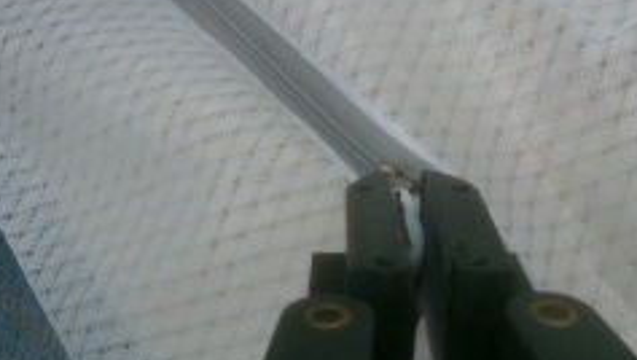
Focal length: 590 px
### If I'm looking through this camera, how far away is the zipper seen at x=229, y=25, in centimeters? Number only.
18.4

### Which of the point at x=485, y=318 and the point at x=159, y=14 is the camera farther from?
point at x=159, y=14

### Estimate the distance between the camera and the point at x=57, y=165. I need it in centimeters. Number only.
17.6

